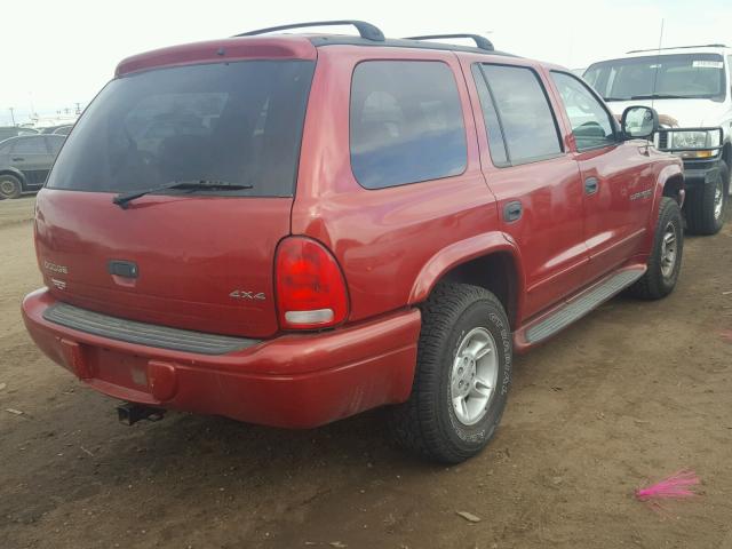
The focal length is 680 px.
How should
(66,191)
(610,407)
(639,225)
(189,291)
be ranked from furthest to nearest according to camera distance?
(639,225) > (610,407) > (66,191) > (189,291)

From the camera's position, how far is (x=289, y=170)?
91.8 inches

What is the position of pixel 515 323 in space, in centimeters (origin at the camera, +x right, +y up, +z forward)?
(74, -24, 336)

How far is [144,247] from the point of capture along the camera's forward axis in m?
2.47

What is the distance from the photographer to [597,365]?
3.98 metres

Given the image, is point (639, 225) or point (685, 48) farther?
point (685, 48)

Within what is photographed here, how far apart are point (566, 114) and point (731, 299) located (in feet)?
7.44

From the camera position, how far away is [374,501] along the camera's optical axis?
2707mm

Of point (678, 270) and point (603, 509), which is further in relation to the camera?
point (678, 270)

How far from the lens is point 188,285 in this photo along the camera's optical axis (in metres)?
2.40

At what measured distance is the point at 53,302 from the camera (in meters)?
2.98

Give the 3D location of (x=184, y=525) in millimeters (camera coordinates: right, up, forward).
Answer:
(-696, -964, 2609)

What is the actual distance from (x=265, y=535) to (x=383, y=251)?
3.75 feet

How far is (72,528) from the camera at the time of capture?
8.61ft

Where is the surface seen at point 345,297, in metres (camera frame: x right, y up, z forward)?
(-0.07, -0.08, 2.32)

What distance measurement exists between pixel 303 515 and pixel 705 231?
251 inches

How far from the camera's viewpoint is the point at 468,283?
3197mm

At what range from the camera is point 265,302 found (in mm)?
2283

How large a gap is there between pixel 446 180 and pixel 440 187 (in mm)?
70

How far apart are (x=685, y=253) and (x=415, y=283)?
514 cm

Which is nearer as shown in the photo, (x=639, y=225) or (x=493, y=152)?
(x=493, y=152)

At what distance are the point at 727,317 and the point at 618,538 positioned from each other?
2881 mm

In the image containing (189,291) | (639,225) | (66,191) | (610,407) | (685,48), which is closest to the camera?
(189,291)
